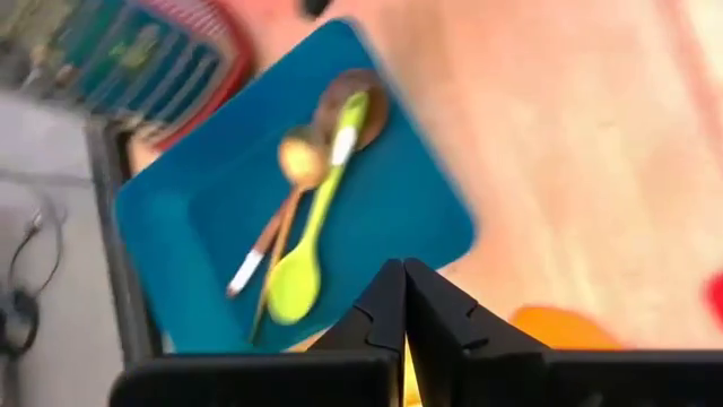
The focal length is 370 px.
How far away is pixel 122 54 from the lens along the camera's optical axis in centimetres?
24.9

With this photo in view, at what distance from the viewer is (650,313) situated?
23.9cm

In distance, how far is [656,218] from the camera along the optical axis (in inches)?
9.46

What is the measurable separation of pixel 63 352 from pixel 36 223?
0.591 metres

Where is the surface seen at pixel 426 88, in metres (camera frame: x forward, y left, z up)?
(0.294, -0.050, 0.096)

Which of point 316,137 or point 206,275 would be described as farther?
point 206,275

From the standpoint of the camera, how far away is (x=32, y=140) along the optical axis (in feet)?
5.491

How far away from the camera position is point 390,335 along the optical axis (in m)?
0.063

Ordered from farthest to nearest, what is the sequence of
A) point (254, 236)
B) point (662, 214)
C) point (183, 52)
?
1. point (254, 236)
2. point (183, 52)
3. point (662, 214)

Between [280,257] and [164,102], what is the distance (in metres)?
0.162

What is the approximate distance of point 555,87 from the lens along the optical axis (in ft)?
0.866

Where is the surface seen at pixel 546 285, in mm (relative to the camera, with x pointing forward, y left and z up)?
(260, -130, -56)

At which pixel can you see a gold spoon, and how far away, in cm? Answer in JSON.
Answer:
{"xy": [301, 161], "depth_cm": 28.7}

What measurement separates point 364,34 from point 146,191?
23.6 centimetres

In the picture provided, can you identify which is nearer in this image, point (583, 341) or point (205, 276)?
point (583, 341)

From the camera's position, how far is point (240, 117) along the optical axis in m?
0.302

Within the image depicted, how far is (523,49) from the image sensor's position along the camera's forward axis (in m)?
0.272

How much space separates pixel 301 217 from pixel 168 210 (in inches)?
5.09

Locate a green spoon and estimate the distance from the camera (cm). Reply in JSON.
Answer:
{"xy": [296, 271], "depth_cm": 31.2}
